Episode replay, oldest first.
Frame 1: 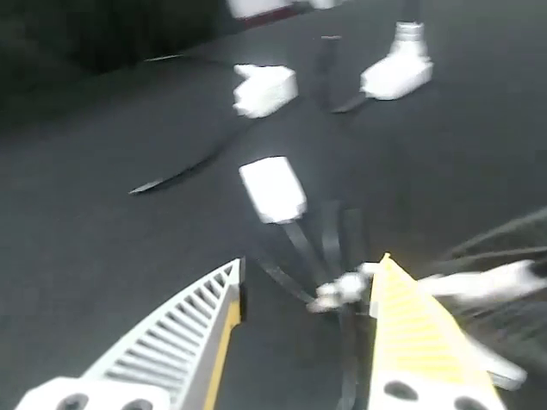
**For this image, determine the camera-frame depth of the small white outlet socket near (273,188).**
Approximately 300 mm

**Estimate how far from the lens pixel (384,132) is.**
Approximately 324 mm

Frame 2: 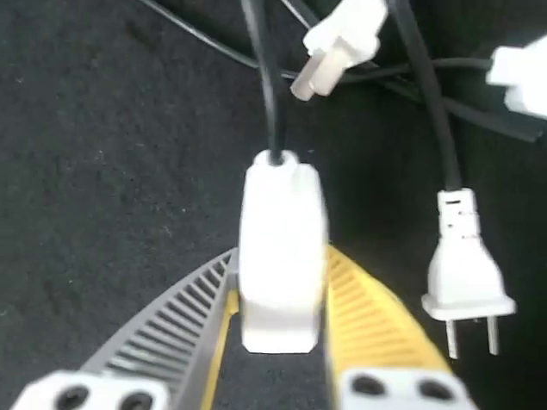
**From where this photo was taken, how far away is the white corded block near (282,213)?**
Approximately 99 mm

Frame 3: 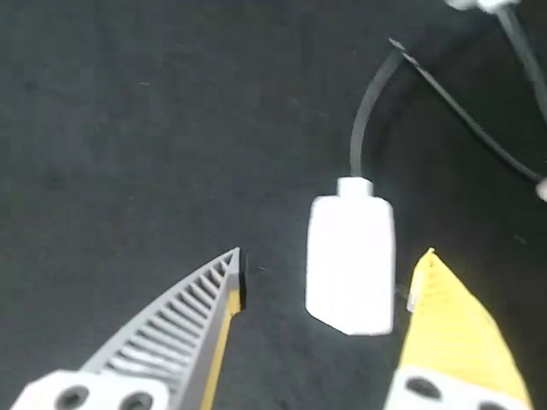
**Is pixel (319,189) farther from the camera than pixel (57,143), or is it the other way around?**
Pixel (57,143)

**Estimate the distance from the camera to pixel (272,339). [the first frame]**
Approximately 243 mm

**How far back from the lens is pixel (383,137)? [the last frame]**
Approximately 169 mm

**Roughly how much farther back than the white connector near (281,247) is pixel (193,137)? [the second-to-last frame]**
Approximately 37 mm

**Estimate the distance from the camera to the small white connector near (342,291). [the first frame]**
Approximately 252 mm

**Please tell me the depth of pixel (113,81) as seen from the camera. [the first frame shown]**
Approximately 396 mm

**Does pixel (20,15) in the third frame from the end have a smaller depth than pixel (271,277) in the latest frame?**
No

